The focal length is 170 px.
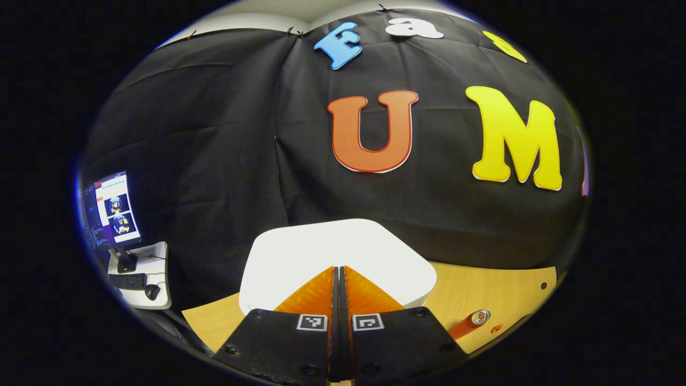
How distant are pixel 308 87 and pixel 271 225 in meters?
0.701

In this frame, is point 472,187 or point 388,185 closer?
point 472,187

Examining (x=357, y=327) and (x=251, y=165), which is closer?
(x=357, y=327)

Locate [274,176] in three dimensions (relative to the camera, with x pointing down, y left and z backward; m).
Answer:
(-0.104, 0.290, -0.688)

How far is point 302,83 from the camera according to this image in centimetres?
53.8

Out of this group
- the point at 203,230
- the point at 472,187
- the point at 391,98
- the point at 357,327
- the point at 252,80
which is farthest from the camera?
the point at 203,230

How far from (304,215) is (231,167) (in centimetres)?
39.0

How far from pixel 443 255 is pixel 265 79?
3.419 feet

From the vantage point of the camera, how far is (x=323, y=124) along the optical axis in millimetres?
548

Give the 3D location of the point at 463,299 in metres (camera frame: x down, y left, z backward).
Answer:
(0.317, -0.335, -0.300)

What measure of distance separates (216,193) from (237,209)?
0.126 meters

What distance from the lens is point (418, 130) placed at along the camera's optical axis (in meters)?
0.397

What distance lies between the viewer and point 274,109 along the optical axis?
0.598 meters

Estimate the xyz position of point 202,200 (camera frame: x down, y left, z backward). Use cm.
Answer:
(1.3, 59.0, -55.3)

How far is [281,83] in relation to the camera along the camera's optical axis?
1.832 feet

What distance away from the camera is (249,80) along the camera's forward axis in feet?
1.589

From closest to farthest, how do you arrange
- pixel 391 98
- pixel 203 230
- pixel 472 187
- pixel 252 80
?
1. pixel 472 187
2. pixel 391 98
3. pixel 252 80
4. pixel 203 230

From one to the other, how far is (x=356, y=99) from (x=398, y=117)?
0.158m

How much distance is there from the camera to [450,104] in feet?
1.055

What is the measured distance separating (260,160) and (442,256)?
799mm

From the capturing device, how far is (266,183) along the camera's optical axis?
68.1 centimetres

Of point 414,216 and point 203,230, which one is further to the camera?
point 203,230

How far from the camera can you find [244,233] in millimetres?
684
